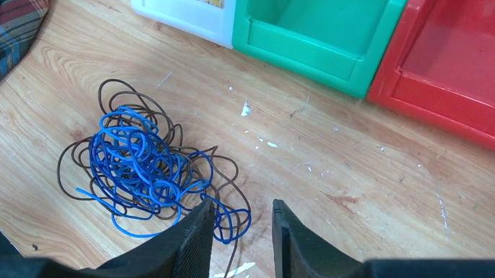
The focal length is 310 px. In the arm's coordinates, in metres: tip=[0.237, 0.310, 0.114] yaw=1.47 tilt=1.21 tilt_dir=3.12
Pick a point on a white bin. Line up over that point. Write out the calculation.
White bin: at (179, 11)
Where the gripper would land: (274, 233)
Offset right in the image ≈ -0.078 m
Offset up in the image ≈ 0.195 m
Image right, in the arm's axes = (cos(yaw), sin(yaw)) = (cos(1.47), sin(1.47)) = (0.101, 0.995)
Image up, in the arm's axes = (-sin(yaw), cos(yaw)) = (-0.995, 0.101)
Move = offset right × image right + offset up × image up = -0.078 × (0.101, 0.995) + 0.195 × (-0.995, 0.101) = (-0.202, -0.058) m
Goal = tip + move = (0.237, 0.310) + (-0.202, -0.058) = (0.035, 0.252) m
Distance to move = √((-0.202)² + (-0.058)²) = 0.210 m
Lined up before the move (within 0.02 m)? 0.210 ≥ 0.02, so no
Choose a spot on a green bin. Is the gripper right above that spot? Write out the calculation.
Green bin: at (290, 40)
Where the gripper would land: (274, 233)
Offset right in the image ≈ 0.021 m
Offset up in the image ≈ 0.142 m
Image right, in the arm's axes = (cos(yaw), sin(yaw)) = (cos(1.47), sin(1.47)) = (0.101, 0.995)
Image up, in the arm's axes = (-sin(yaw), cos(yaw)) = (-0.995, 0.101)
Move = offset right × image right + offset up × image up = 0.021 × (0.101, 0.995) + 0.142 × (-0.995, 0.101) = (-0.139, 0.035) m
Goal = tip + move = (0.237, 0.310) + (-0.139, 0.035) = (0.098, 0.345) m
Distance to move = √((-0.139)² + 0.035²) = 0.143 m
Lined up (within 0.02 m)? 0.143 ≥ 0.02, so no
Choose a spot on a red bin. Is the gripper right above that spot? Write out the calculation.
Red bin: at (471, 76)
Where the gripper would land: (274, 233)
Offset right in the image ≈ 0.161 m
Offset up in the image ≈ 0.119 m
Image right, in the arm's axes = (cos(yaw), sin(yaw)) = (cos(1.47), sin(1.47)) = (0.101, 0.995)
Image up, in the arm's axes = (-sin(yaw), cos(yaw)) = (-0.995, 0.101)
Move = offset right × image right + offset up × image up = 0.161 × (0.101, 0.995) + 0.119 × (-0.995, 0.101) = (-0.102, 0.172) m
Goal = tip + move = (0.237, 0.310) + (-0.102, 0.172) = (0.135, 0.482) m
Distance to move = √((-0.102)² + 0.172²) = 0.200 m
Lined up (within 0.02 m)? 0.200 ≥ 0.02, so no
